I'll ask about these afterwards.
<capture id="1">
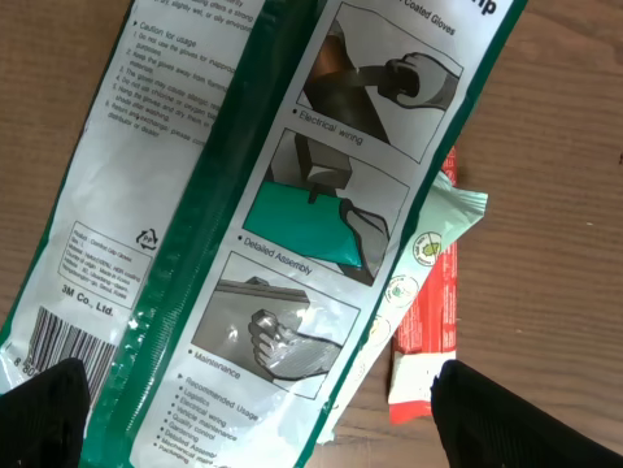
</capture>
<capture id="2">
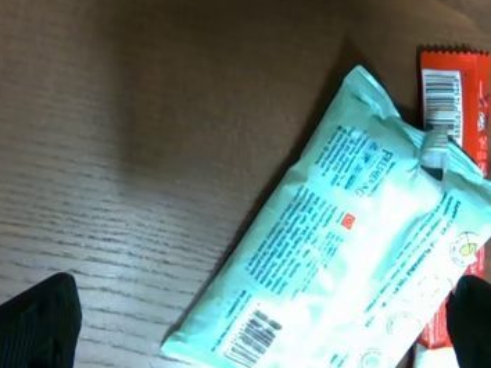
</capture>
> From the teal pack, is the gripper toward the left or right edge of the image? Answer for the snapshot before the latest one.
Right
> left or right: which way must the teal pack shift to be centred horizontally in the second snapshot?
Left
